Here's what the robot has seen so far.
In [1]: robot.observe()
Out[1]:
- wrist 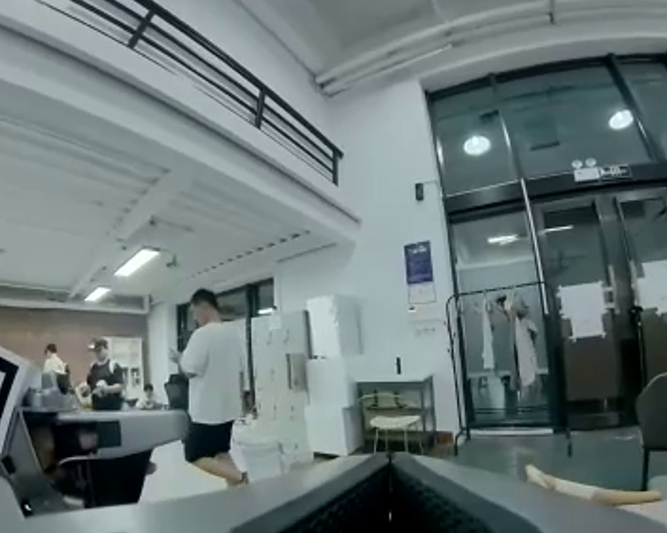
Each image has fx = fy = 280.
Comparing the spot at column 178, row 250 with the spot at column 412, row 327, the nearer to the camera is the spot at column 412, row 327.
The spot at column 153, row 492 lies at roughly 7.2 ft from the camera.
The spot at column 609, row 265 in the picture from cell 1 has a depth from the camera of 6.5 ft.
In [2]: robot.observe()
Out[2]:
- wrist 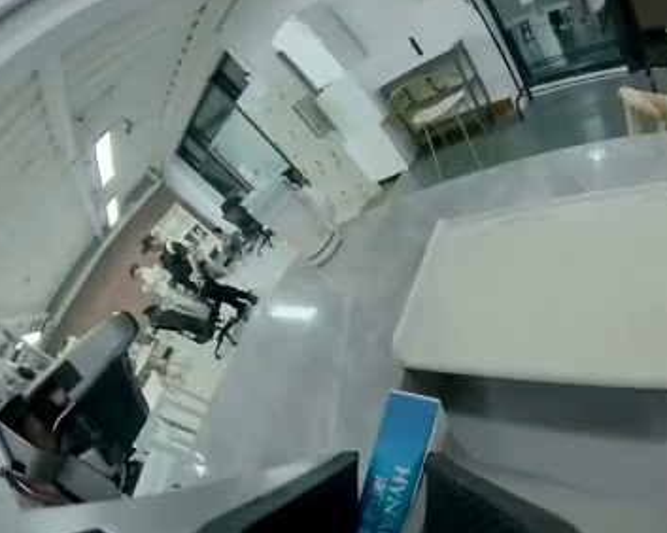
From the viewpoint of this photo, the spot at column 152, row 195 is 18.8 ft away.
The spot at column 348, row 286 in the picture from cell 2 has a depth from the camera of 1.5 ft.
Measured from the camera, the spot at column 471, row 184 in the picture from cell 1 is 9.9 ft away.
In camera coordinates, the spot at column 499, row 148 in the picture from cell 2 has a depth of 5.8 ft.
